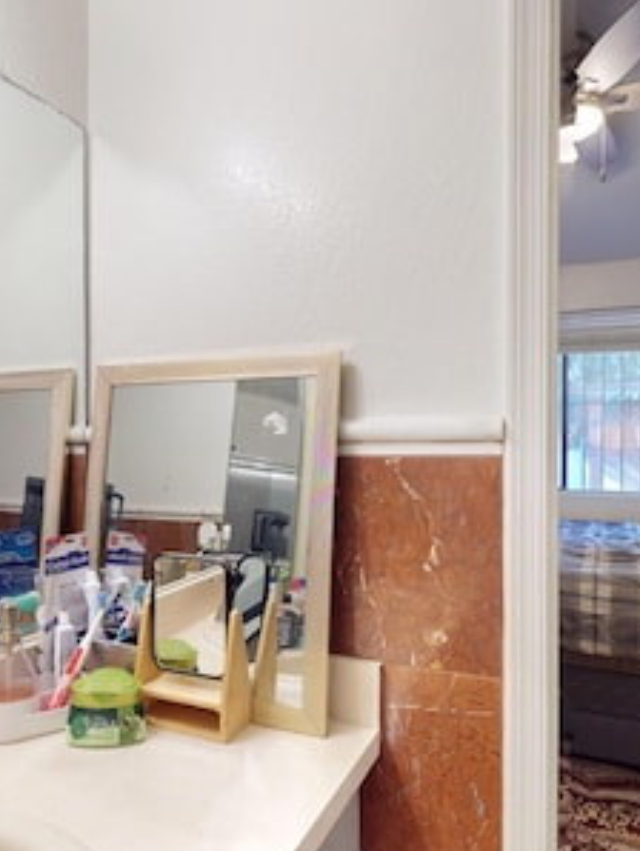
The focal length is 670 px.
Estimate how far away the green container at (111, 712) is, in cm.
89.0
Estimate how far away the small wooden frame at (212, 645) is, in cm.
94.4
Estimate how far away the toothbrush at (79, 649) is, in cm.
97.9
